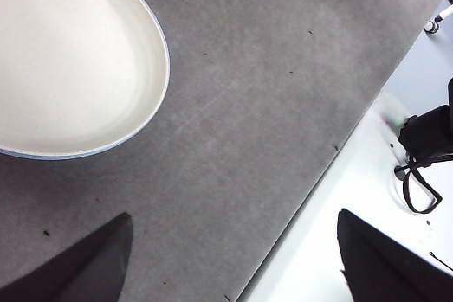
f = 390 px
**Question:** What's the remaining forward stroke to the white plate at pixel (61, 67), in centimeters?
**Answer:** Approx. 22.4 cm.

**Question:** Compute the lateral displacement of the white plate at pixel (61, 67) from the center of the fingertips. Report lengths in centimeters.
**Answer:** Left: 14.8 cm.

